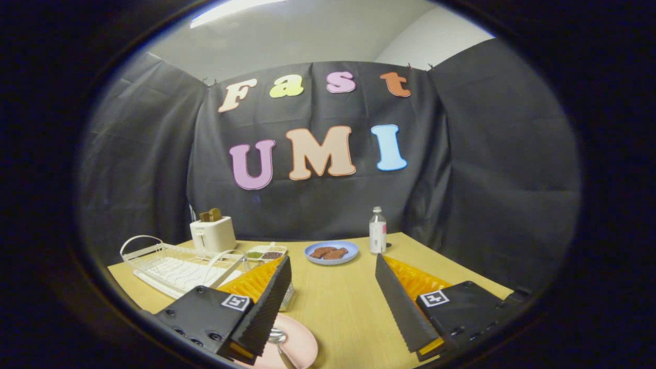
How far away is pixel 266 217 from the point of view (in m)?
0.892

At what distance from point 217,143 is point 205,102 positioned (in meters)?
0.484

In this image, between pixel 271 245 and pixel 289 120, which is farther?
pixel 289 120

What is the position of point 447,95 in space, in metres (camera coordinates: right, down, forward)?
(0.705, -0.633, 0.702)

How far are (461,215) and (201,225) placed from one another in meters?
1.193

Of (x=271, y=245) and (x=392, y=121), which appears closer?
(x=271, y=245)

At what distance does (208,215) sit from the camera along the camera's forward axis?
57.3 centimetres

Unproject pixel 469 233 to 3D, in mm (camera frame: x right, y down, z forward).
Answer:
(732, 282, 632)

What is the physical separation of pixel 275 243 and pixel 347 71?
1.278 metres

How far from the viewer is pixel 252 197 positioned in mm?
897

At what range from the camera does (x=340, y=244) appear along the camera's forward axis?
65.8 cm

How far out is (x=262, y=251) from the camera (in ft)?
1.963

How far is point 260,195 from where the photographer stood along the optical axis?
2.947 feet

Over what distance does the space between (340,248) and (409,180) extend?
21.22 inches

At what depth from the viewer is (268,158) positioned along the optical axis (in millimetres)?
906

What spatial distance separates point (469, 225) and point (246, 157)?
1301 millimetres

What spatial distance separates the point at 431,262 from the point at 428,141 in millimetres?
726

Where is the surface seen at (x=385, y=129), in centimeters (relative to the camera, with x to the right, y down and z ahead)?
(32.2, -36.3, 89.0)

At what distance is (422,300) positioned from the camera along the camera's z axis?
56mm

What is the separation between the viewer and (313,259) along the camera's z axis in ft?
1.663
